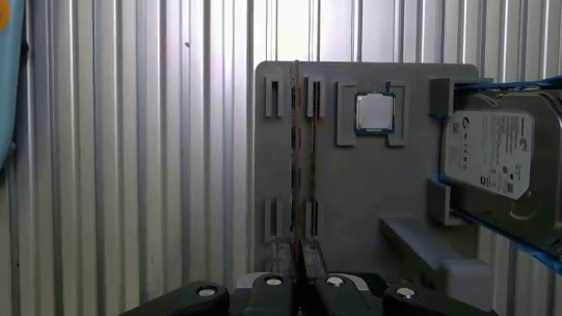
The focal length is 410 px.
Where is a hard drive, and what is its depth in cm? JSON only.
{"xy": [504, 162], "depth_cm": 28.7}
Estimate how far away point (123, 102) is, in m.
0.373
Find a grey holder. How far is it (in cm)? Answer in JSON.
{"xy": [369, 183], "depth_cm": 37.9}
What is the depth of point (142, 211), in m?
0.380
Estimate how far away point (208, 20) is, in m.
0.372
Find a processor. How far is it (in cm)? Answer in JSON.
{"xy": [374, 114], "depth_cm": 36.3}
